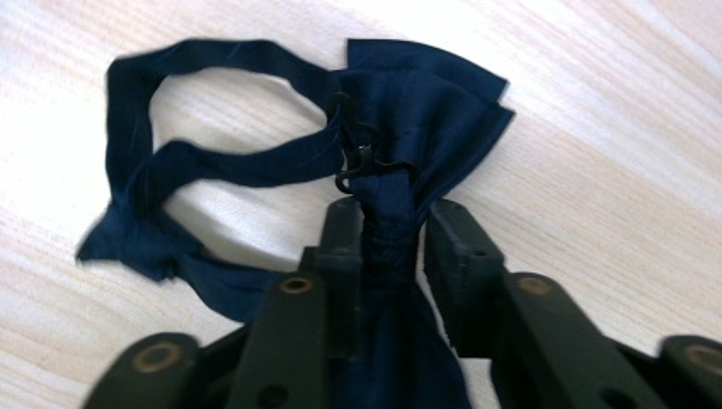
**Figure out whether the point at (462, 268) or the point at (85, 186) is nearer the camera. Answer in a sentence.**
Measured from the camera, the closer of the point at (85, 186) and the point at (462, 268) is the point at (462, 268).

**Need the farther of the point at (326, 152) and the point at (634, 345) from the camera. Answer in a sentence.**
In terms of distance to the camera, between the point at (326, 152) and the point at (634, 345) the larger belongs to the point at (634, 345).

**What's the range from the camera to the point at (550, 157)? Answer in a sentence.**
The depth of the point at (550, 157) is 12.8 centimeters.

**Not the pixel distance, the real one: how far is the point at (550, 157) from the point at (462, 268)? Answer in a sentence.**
The Euclidean distance from the point at (550, 157) to the point at (462, 268) measures 7.6 centimeters.

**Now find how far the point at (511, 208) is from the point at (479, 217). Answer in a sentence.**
The actual distance between the point at (479, 217) and the point at (511, 208) is close to 1.2 centimeters.

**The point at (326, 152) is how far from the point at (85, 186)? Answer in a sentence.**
The 3D distance between the point at (85, 186) and the point at (326, 152) comes to 8.1 centimeters.

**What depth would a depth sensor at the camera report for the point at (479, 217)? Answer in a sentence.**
The point at (479, 217) has a depth from the camera of 12.9 centimeters.

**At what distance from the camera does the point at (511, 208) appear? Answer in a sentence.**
The estimated depth of the point at (511, 208) from the camera is 12.9 centimeters.

